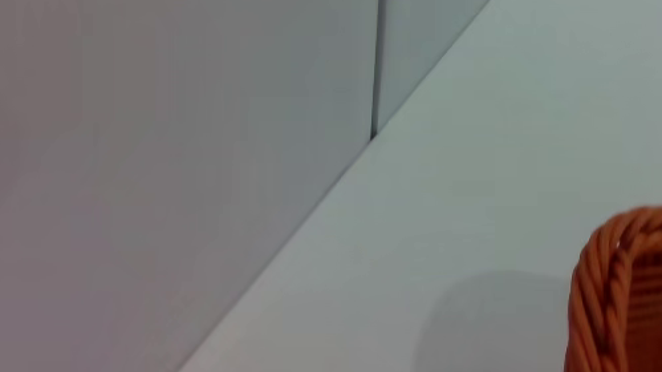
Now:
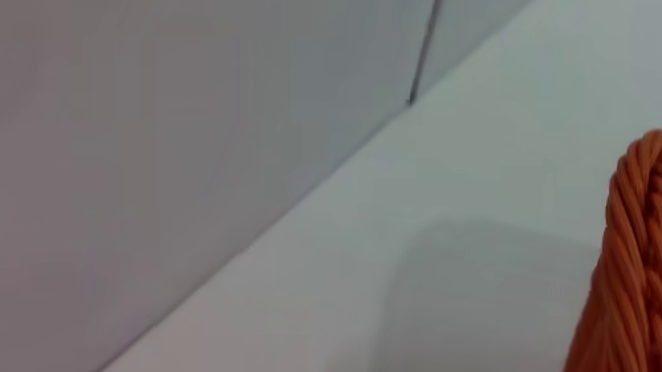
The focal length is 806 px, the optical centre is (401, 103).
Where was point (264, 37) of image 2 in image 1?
[228, 156]
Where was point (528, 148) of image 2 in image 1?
[505, 205]
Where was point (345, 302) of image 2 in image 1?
out of view
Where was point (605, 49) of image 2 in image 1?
[569, 93]
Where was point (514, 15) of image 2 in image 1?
[476, 70]
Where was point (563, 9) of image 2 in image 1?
[523, 58]
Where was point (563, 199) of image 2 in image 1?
[545, 254]
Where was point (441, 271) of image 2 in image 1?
[433, 346]
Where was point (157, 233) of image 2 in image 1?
[147, 358]
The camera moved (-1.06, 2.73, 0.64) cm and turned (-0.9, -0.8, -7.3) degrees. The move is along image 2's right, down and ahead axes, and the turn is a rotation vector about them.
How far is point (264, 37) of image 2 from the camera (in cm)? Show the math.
Same point in image 1: (228, 156)
Lens distortion: small
Without the rotation = (228, 156) rotated by (0.9, 0.8, 7.3) degrees = (235, 122)
Shift in y = 122 - 37 = 85 px
Pixels from centre = 122 - 103 = 19 px
Depth = (focal length * move down - pixels from centre * move ahead) / shift = (806 * 2.73 - 19 * 0.64) / 85 = (2200.38 - 12.16) / 85 = 2188.22 / 85 = 25.7 cm
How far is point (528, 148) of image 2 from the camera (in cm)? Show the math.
Same point in image 1: (505, 205)
Lens distortion: small
Without the rotation = (505, 205) rotated by (0.9, 0.8, 7.3) degrees = (503, 205)
Shift in y = 205 - 148 = 57 px
Pixels from centre = 205 - 103 = 102 px
Depth = (focal length * move down - pixels from centre * move ahead) / shift = (806 * 2.73 - 102 * 0.64) / 57 = (2200.38 - 65.28) / 57 = 2135.1 / 57 = 37.5 cm
